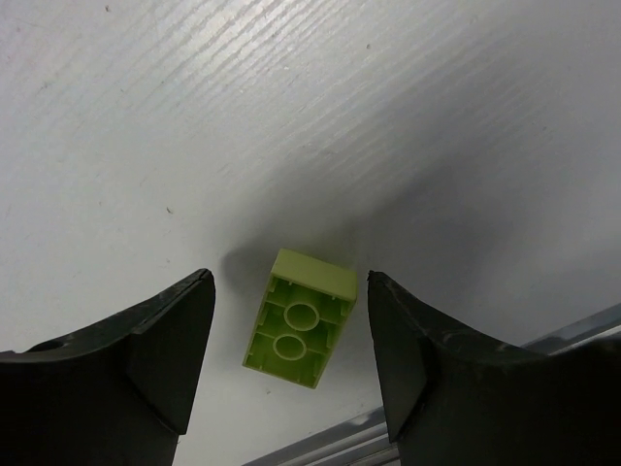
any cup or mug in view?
No, there's no cup or mug in view.
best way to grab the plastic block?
Pinch it across its long sides.
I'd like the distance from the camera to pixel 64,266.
17.4 cm.
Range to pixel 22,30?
13.2 cm.
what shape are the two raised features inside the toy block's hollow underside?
They're round, like short hollow tubes.
